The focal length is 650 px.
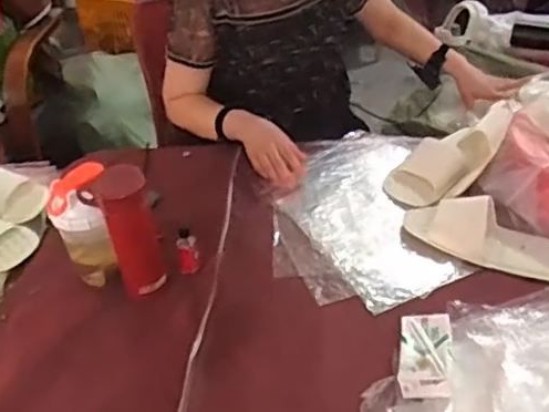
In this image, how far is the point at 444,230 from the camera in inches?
39.24

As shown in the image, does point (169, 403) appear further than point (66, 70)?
No

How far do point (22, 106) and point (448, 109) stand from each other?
1.063 meters

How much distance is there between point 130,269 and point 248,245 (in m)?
0.198

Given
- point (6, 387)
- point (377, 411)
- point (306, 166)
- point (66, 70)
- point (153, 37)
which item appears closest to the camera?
point (377, 411)

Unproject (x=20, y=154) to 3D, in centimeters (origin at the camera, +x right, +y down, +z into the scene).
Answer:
(-65.2, -13.2, 170.7)

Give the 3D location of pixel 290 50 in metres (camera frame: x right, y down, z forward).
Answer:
(0.030, -0.290, 1.212)

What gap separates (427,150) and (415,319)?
0.378 m

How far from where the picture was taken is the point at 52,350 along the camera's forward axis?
3.018 feet

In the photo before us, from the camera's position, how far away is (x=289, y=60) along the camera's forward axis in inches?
48.24

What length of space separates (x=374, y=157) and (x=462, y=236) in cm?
25.1

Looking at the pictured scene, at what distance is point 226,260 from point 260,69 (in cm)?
40.3

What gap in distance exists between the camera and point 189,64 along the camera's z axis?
1233mm

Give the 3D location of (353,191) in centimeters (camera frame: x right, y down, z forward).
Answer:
(13.6, -2.6, 111.4)

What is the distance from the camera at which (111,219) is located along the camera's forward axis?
2.864 feet

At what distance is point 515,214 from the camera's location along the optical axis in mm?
1008

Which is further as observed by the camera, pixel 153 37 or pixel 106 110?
pixel 106 110

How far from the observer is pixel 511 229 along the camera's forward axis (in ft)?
3.259

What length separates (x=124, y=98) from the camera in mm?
2000

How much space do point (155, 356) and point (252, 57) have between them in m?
0.578

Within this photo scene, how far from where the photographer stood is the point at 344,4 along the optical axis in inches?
49.62

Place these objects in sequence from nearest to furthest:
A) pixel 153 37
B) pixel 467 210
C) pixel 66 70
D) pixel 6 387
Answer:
pixel 6 387 → pixel 467 210 → pixel 153 37 → pixel 66 70

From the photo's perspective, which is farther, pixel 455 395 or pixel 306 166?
pixel 306 166
